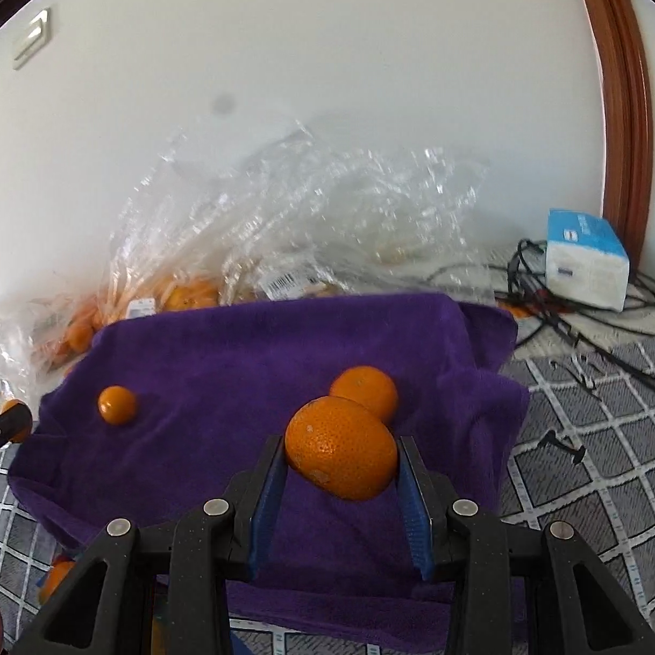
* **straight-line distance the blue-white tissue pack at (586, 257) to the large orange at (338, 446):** 28.8 centimeters
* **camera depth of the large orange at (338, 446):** 9.8 centimeters
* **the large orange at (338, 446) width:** 3.8 centimeters
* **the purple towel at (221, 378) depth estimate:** 24.6 centimeters
